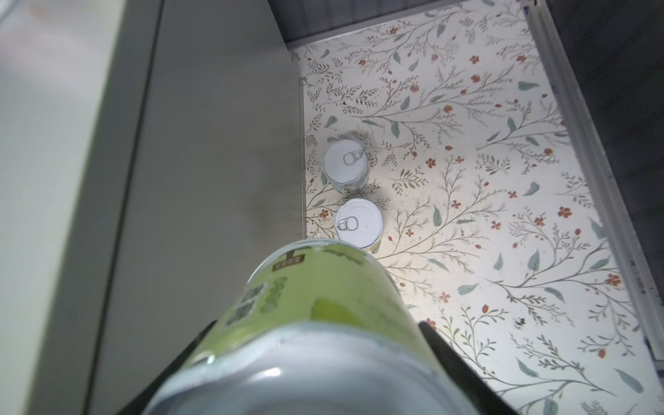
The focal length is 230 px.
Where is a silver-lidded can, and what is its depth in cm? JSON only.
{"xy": [344, 159], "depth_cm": 39.3}
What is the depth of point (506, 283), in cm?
34.5
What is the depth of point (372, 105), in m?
0.473
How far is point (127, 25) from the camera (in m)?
0.130
